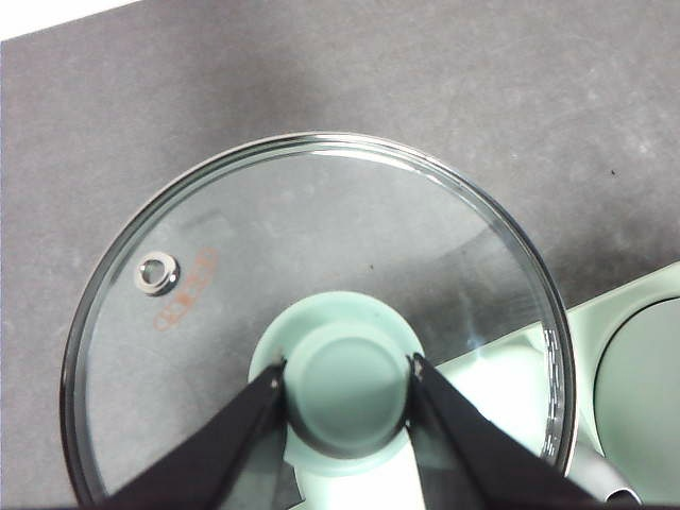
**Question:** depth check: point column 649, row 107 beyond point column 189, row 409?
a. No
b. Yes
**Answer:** b

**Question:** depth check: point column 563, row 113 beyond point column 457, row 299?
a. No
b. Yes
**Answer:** b

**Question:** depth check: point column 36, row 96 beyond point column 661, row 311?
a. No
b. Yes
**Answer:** b

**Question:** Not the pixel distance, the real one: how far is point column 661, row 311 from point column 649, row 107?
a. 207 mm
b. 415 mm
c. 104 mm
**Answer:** a

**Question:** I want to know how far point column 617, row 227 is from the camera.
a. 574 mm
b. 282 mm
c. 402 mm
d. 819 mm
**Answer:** c

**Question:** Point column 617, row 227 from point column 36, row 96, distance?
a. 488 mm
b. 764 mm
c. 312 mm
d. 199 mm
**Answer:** a

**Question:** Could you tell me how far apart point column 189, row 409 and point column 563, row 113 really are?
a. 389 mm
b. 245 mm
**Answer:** a

